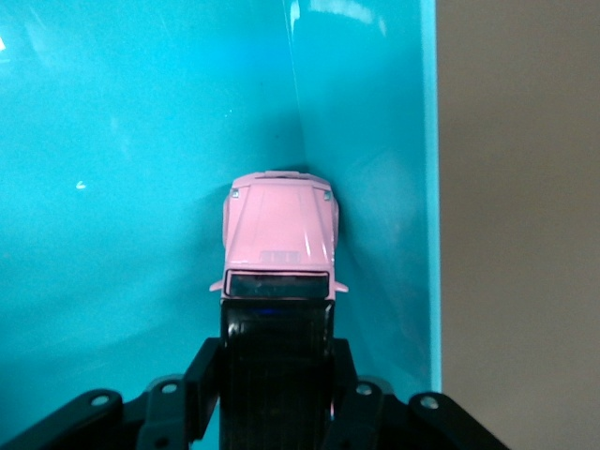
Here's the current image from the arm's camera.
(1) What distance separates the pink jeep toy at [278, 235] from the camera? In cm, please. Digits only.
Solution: 14
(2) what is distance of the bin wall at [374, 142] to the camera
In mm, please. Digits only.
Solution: 119
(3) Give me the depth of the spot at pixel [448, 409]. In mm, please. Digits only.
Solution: 104
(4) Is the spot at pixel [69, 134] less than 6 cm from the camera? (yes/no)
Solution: no
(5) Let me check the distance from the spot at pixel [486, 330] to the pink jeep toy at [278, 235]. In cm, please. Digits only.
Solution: 20
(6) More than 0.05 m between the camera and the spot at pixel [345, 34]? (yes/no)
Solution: yes
